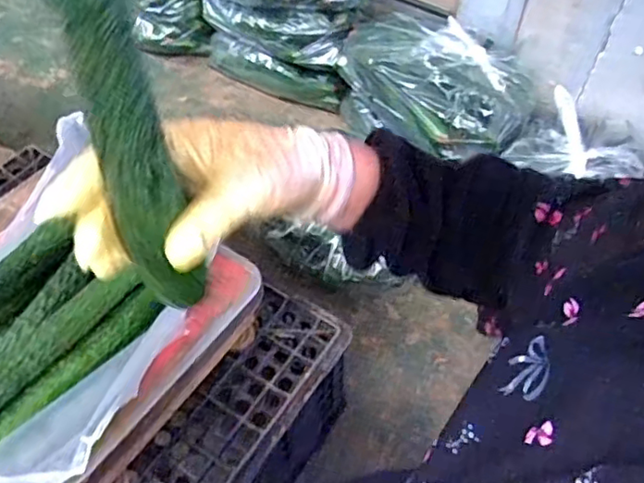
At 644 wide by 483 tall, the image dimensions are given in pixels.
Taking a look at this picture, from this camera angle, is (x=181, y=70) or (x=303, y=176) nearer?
(x=303, y=176)

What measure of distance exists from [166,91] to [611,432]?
1448 millimetres

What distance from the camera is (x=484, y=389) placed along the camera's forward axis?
10.36 inches

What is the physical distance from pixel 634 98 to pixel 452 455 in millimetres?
1055

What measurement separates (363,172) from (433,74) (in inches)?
28.65

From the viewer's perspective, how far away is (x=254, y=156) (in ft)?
1.124

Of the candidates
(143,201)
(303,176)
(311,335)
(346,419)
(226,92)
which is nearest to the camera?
(143,201)

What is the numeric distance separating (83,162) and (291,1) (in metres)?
0.949

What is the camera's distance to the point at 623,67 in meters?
1.076

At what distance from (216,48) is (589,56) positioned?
2.630 feet

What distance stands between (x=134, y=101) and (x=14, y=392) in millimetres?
343

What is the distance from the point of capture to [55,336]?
535 mm

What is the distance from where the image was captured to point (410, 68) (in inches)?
41.52

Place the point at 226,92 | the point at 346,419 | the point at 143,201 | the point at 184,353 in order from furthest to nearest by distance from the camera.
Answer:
the point at 226,92
the point at 346,419
the point at 184,353
the point at 143,201

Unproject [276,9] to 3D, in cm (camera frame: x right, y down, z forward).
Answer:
(-9.0, -45.9, 118.2)

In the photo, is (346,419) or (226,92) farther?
(226,92)

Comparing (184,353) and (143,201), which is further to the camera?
(184,353)

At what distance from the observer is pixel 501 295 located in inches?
16.49

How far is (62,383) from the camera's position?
0.535m

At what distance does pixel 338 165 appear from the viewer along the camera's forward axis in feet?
1.255

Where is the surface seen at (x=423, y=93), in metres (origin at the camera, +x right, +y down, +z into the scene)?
(0.182, -0.264, 1.061)

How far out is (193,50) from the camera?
1.450 meters

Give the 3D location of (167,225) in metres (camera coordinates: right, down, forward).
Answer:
(-0.082, -0.009, 0.325)
